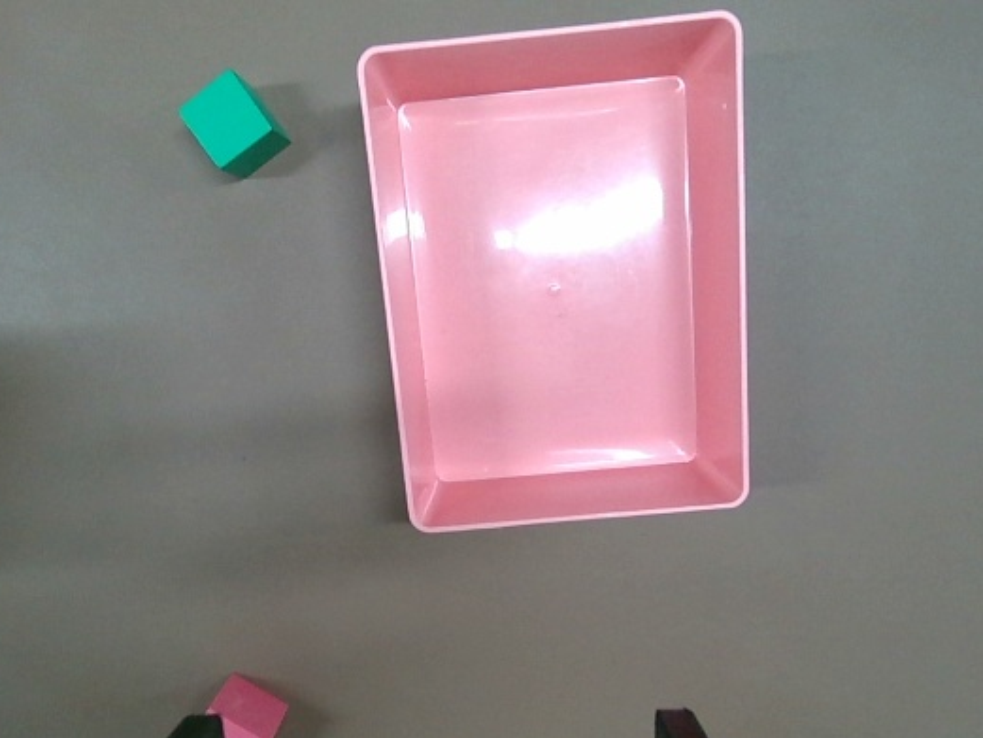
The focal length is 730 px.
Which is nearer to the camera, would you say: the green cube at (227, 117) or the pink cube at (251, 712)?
The green cube
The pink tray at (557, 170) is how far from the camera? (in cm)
Approximately 55.4 centimeters
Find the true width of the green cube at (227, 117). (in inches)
Approximately 2.1 inches
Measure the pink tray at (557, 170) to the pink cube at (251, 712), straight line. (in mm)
Approximately 517 millimeters
